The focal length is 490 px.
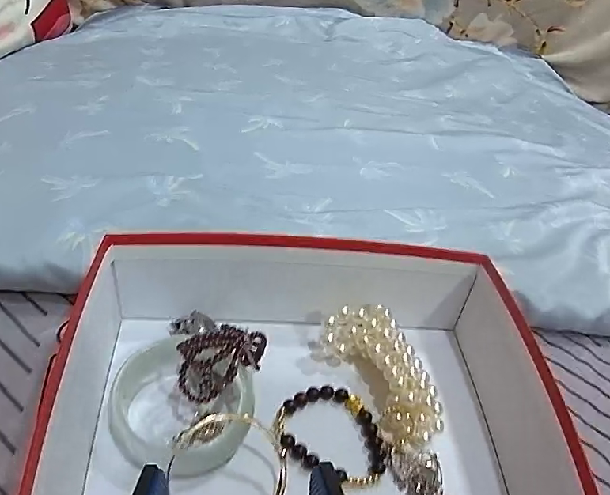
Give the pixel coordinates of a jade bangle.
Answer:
(123, 407)

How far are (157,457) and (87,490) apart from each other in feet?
0.134

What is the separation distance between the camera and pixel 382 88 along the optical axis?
0.648 meters

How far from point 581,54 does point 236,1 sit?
0.758 m

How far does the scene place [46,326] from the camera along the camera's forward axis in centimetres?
27.0

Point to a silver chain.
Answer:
(421, 481)

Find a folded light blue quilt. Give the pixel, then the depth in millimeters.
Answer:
(274,137), 450 millimeters

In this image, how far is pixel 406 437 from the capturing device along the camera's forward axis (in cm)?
23.9

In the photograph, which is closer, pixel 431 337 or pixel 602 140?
pixel 431 337

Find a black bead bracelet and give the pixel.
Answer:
(318, 395)

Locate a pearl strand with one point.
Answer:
[385, 358]

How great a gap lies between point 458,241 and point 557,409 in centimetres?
16.8

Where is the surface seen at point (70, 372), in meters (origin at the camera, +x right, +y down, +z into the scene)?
(-0.103, 0.053, 0.191)

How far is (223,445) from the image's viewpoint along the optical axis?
0.680ft

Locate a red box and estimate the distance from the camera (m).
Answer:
[51,409], 0.165 m

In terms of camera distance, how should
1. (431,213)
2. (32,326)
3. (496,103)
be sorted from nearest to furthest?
(32,326) → (431,213) → (496,103)

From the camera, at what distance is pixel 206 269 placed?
0.276 metres

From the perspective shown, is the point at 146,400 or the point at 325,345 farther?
the point at 325,345

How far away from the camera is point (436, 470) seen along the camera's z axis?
230 mm

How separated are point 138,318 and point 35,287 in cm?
7.3

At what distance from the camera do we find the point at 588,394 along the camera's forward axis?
0.292 metres

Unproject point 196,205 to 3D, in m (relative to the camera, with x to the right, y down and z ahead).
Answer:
(-0.076, -0.031, 0.340)

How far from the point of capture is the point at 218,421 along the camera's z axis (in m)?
0.212
